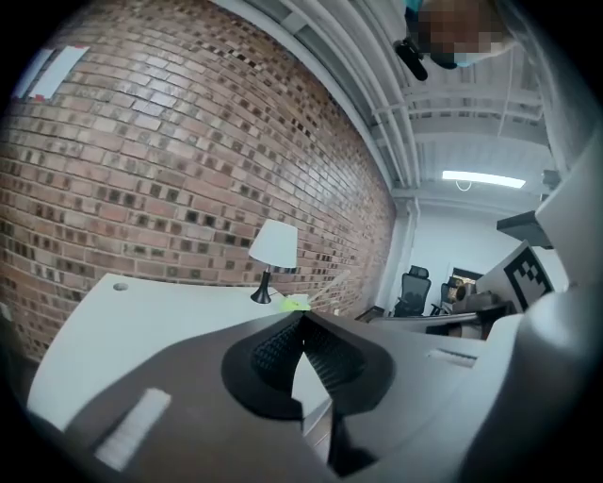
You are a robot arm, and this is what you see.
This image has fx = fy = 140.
Q: what is distance of the office chair at 413,282 to the camera
A: Somewhere near 1818 millimeters.
Q: Which lies at a shorter distance from the camera: the surface at 223,270 or the surface at 338,167?
A: The surface at 223,270 is closer to the camera.
Q: How far is the surface at 415,147 from where the picture was taken?
A: Its depth is about 1290 millimeters.
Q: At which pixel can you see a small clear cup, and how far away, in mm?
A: I can't see the small clear cup here.
